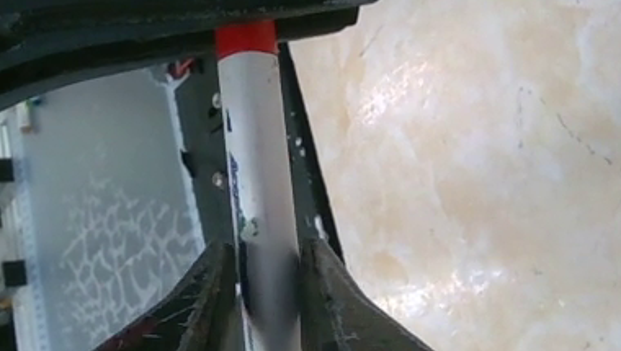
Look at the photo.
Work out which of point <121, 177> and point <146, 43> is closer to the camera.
point <146, 43>
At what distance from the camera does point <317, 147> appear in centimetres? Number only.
37.2
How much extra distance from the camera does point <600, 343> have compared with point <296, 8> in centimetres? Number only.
11.6
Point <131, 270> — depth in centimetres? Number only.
54.7
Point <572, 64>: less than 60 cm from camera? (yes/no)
yes
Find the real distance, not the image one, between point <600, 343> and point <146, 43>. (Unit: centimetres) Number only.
19.2
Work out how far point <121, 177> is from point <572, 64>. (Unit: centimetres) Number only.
39.0
